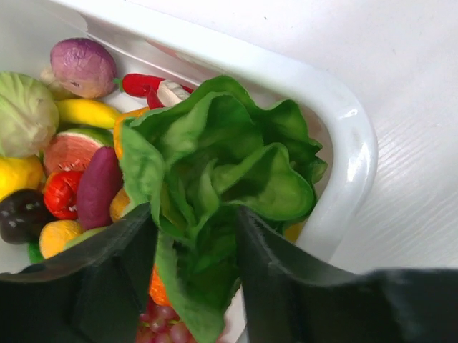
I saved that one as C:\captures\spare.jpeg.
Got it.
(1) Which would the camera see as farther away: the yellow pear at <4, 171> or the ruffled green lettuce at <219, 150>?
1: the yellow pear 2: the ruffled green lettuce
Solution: 1
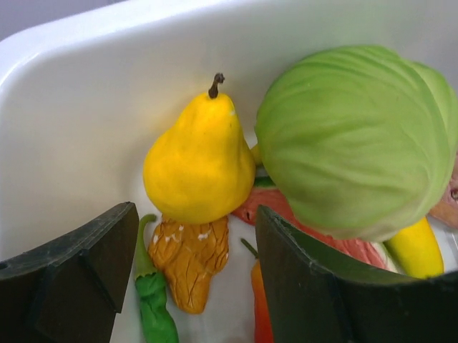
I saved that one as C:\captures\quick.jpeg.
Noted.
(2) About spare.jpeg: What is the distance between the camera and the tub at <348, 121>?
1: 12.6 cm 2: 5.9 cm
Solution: 1
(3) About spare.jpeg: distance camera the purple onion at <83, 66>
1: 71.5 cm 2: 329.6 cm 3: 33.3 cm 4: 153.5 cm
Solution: 3
